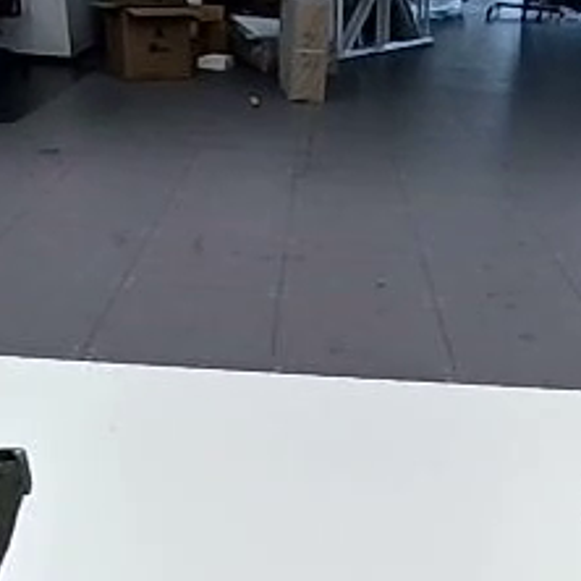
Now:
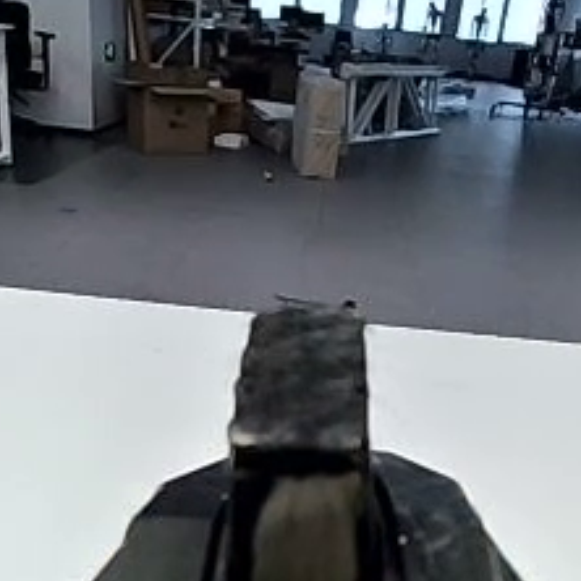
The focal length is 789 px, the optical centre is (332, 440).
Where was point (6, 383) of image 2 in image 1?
out of view
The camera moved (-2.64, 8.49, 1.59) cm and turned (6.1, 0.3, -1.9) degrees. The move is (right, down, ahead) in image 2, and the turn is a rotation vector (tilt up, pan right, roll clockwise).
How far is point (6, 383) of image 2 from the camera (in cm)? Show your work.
Match in image 1: out of view, so can't triangulate
Depth ≈ 34.8 cm
